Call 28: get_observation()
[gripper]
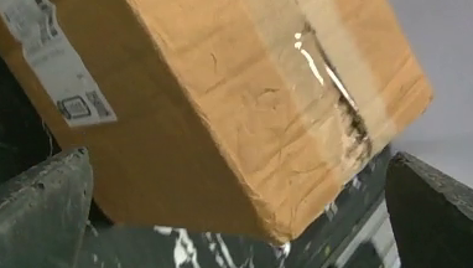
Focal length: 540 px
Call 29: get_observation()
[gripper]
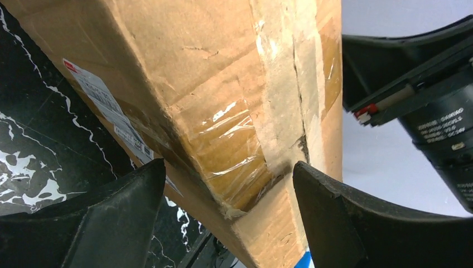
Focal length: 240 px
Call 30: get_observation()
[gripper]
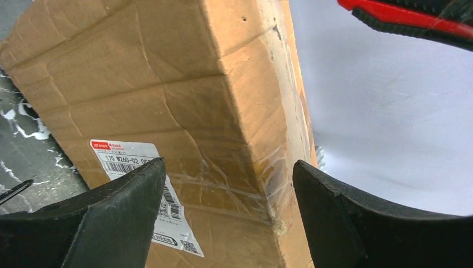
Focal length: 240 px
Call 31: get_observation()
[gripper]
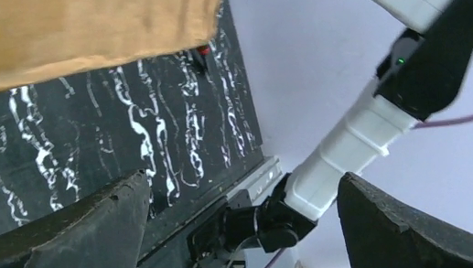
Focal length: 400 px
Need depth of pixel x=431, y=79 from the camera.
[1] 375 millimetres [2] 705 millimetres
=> [1] 375 millimetres
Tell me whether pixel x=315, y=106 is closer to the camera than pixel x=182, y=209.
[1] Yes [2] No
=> [2] No
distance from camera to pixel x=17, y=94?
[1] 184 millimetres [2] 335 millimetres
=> [2] 335 millimetres
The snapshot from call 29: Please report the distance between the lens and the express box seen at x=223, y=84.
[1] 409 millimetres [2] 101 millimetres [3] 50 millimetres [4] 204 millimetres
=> [2] 101 millimetres
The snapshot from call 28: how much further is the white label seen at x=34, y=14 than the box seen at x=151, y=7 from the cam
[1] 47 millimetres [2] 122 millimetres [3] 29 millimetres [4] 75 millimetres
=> [4] 75 millimetres
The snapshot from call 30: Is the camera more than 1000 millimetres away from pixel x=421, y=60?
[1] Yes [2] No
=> [2] No
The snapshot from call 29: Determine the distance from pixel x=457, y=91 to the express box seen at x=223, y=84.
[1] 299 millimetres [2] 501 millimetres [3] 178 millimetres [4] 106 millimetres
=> [3] 178 millimetres
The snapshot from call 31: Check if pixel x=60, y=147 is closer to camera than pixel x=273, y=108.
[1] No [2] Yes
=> [2] Yes
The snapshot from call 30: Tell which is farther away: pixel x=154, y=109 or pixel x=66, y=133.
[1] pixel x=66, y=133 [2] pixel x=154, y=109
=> [1] pixel x=66, y=133
